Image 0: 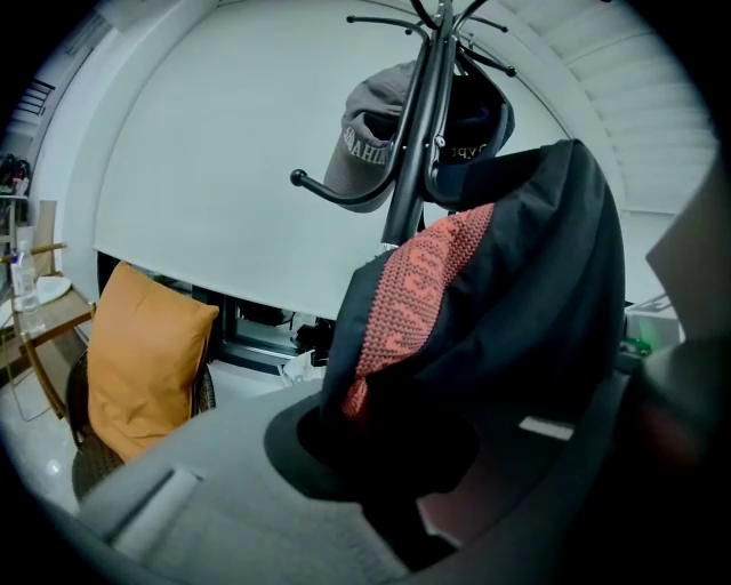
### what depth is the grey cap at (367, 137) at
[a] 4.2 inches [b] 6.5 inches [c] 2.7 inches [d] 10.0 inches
[b] 6.5 inches

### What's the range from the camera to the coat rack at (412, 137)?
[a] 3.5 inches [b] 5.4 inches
[b] 5.4 inches

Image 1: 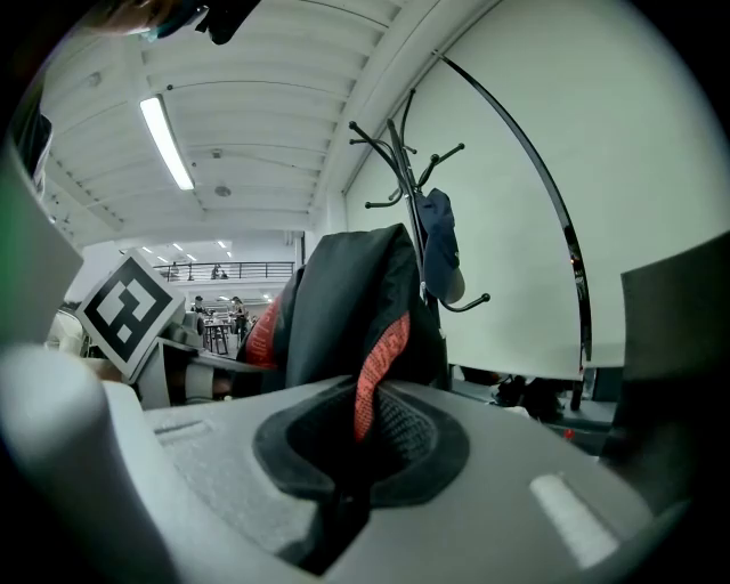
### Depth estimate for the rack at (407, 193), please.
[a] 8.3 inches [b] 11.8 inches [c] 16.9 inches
[c] 16.9 inches

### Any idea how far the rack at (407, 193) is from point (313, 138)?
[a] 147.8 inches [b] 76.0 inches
[b] 76.0 inches

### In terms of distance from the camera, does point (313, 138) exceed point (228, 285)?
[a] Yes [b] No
[b] No

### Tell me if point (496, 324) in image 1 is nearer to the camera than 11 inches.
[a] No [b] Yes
[a] No

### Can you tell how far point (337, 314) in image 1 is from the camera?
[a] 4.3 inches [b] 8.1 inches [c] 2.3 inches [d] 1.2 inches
[a] 4.3 inches

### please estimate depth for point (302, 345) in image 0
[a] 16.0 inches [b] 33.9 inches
[b] 33.9 inches

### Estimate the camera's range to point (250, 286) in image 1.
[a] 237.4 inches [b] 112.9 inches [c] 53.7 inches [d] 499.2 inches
[a] 237.4 inches

